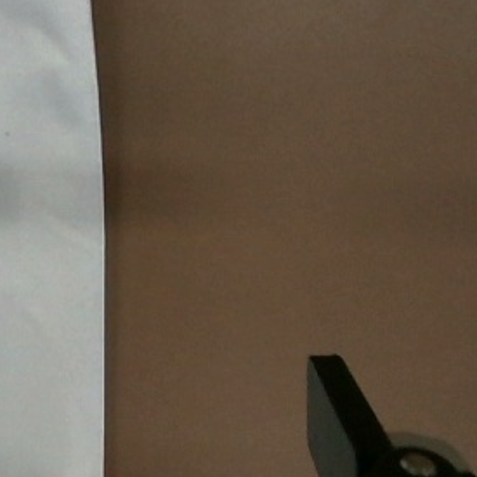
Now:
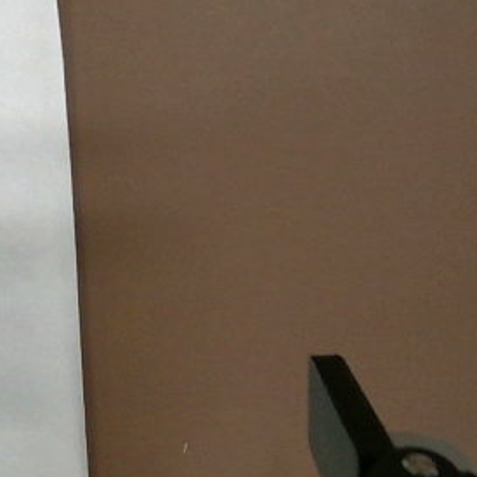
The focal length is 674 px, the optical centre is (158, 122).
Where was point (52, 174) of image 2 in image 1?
[74, 405]
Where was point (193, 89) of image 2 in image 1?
[314, 292]
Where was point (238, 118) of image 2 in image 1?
[381, 341]
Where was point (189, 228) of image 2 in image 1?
out of view
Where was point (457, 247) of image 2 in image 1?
out of view
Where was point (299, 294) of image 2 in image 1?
out of view
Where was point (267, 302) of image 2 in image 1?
out of view
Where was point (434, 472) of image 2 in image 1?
on the gripper
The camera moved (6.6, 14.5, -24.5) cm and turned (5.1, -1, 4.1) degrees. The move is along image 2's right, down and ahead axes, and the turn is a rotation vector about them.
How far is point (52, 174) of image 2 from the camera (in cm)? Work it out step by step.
In image 1: (74, 405)
Lens distortion: small
Corrected for the turn = (74, 405) rotated by (-5.1, 1, -4.1) degrees = (106, 483)
Shift in y = 483 - 174 = 309 px
Pixels from centre = 483 - 122 = 361 px
Depth = (focal length · move down - pixels from centre · move ahead) / shift = (674 · 14.5 - 361 · (-24.5)) / 309 = (9773 - (-8844.5)) / 309 = 18617.5 / 309 = 60.3 cm
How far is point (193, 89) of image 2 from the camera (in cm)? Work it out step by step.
In image 1: (314, 292)
Lens distortion: small
Corrected for the turn = (314, 292) rotated by (-5.1, 1, -4.1) degrees = (345, 346)
Shift in y = 346 - 89 = 257 px
Pixels from centre = 346 - 122 = 224 px
Depth = (focal length · move down - pixels from centre · move ahead) / shift = (674 · 14.5 - 224 · (-24.5)) / 257 = (9773 - (-5488)) / 257 = 15261 / 257 = 59.4 cm
